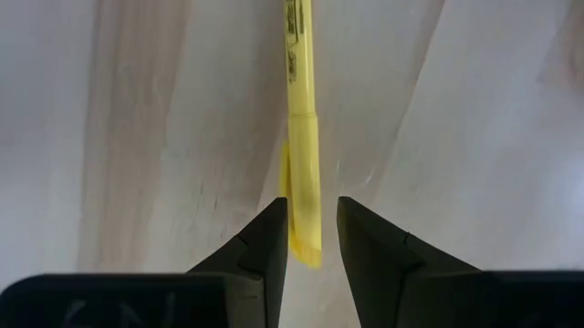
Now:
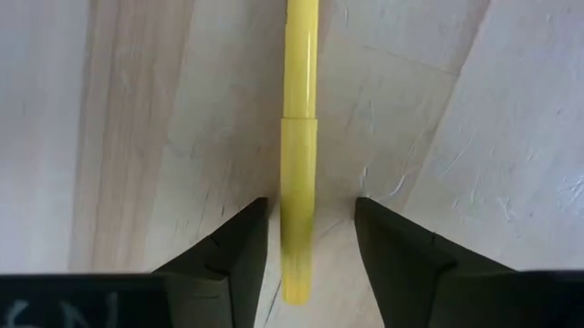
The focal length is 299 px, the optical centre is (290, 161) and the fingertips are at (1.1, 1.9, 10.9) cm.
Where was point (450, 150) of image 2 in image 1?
[409, 148]
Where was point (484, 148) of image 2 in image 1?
[437, 146]
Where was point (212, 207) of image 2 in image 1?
[205, 203]
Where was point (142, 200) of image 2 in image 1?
[144, 199]
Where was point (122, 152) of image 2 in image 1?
[125, 152]
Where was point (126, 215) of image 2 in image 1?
[130, 213]
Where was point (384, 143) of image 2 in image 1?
[357, 140]
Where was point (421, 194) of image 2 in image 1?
[386, 186]
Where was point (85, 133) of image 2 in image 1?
[90, 131]
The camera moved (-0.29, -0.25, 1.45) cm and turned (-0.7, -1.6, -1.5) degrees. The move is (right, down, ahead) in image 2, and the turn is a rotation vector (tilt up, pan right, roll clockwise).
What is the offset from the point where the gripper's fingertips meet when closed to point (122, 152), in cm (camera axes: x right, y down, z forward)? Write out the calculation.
In image 1: (125, 152)
Lens distortion: small
Without the rotation = (125, 152) rotated by (0.7, 1.6, 1.5) degrees = (136, 144)
Shift in x = 136 - 122 = 14 px
Pixels from centre = 136 - 290 = -154 px
Depth = (focal length * move right - pixels from centre * move ahead) / shift = (299 * (-0.29) - (-154) * 1.45) / 14 = (-86.71 - (-223.3)) / 14 = 136.59 / 14 = 9.8 cm
Right of the camera = (x - centre x) * depth / focal length = (122 - 290) * 9.8 / 299 = -5.5 cm
Down from the camera = (y - centre y) * depth / focal length = (152 - 161) * 9.8 / 299 = -0.3 cm
From the fingertips = (right, down, depth) - fingertips = (-5.5, -0.3, 9.8) - (1.1, 1.9, 10.9) = (-6.6, -2.2, -1.1) cm
Between the fingers? no
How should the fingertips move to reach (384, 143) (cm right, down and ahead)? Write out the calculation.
In image 1: (357, 140)
Lens distortion: small
Without the rotation = (357, 140) rotated by (0.7, 1.6, 1.5) degrees = (366, 138)
Shift in x = 366 - 384 = -18 px
Pixels from centre = 366 - 290 = 76 px
Depth = (focal length * move right - pixels from centre * move ahead) / shift = (299 * (-0.29) - 76 * 1.45) / (-18) = (-86.71 - 110.2) / (-18) = -196.91 / (-18) = 10.9 cm
Right of the camera = (x - centre x) * depth / focal length = (384 - 290) * 10.9 / 299 = 3.4 cm
Down from the camera = (y - centre y) * depth / focal length = (143 - 161) * 10.9 / 299 = -0.7 cm
From the fingertips = (right, down, depth) - fingertips = (3.4, -0.7, 10.9) - (1.1, 1.9, 10.9) = (2.3, -2.6, 0.0) cm
Between the fingers? no
